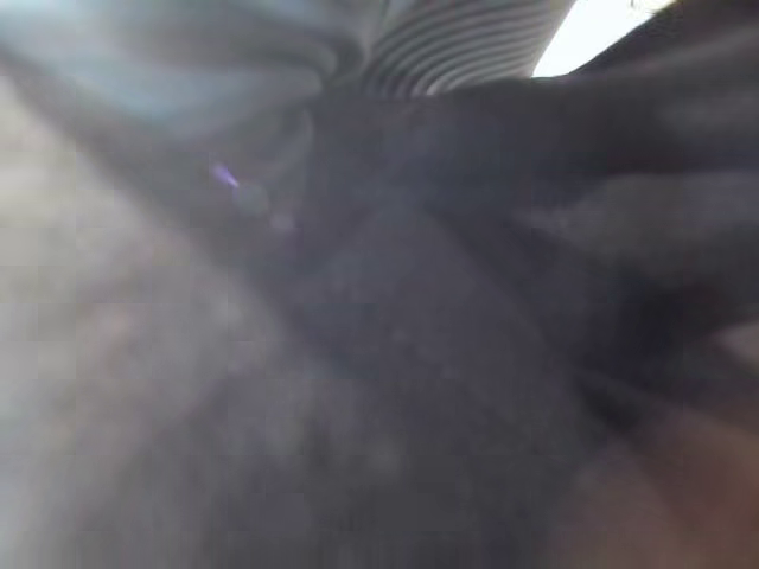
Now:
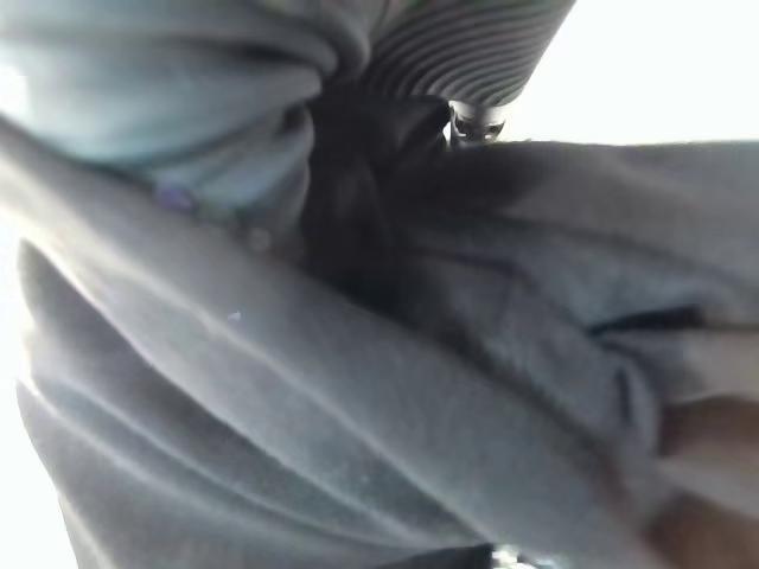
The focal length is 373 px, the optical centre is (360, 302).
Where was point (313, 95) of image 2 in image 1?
on the gripper
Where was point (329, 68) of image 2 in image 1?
on the gripper
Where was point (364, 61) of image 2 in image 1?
on the gripper
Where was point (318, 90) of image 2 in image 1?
on the gripper
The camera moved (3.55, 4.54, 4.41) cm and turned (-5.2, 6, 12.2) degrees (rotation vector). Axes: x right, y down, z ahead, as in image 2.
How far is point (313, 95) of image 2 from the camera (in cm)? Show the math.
Match in image 1: it moves with the camera, so can't triangulate
Depth by eye ≈ 8.4 cm
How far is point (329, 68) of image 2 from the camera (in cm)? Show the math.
Match in image 1: it moves with the camera, so can't triangulate
Depth by eye ≈ 8.4 cm
